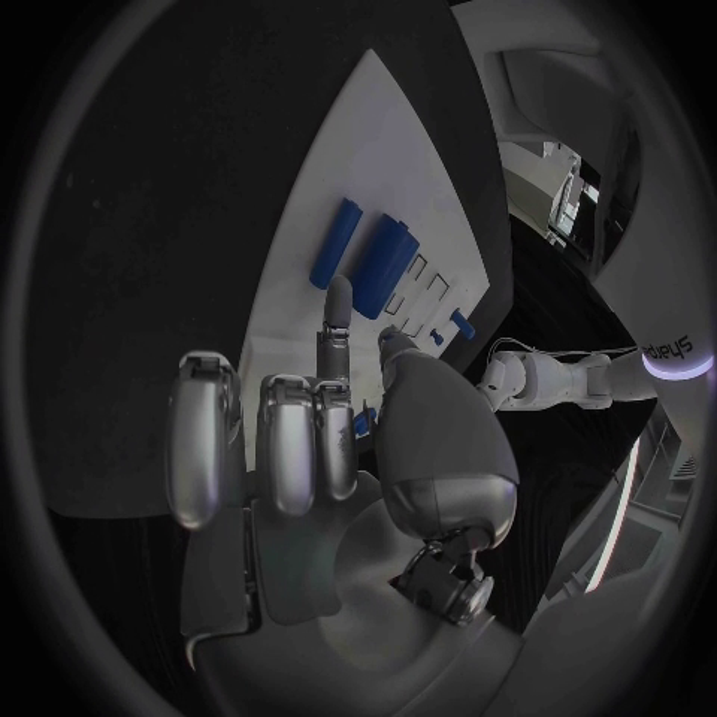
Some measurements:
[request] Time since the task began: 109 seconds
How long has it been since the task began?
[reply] 109 seconds
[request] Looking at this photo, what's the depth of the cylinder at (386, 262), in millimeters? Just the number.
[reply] 131
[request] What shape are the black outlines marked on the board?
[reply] Roughly rectangular, like brackets
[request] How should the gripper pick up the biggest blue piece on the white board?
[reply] Grip it gently across its narrower width, with the fingers on its two long sides.
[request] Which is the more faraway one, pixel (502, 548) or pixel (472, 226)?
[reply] pixel (502, 548)
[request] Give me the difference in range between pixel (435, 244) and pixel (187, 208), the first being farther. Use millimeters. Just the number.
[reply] 113
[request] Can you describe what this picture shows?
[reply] A metallic robot hand reaches over a white board holding several blue pieces, with a dark surface around it and another robot arm off to the right.
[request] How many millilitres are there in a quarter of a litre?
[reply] There are 250 millilitres in a quarter of a litre.
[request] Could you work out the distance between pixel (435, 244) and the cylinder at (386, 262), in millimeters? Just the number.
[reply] 92
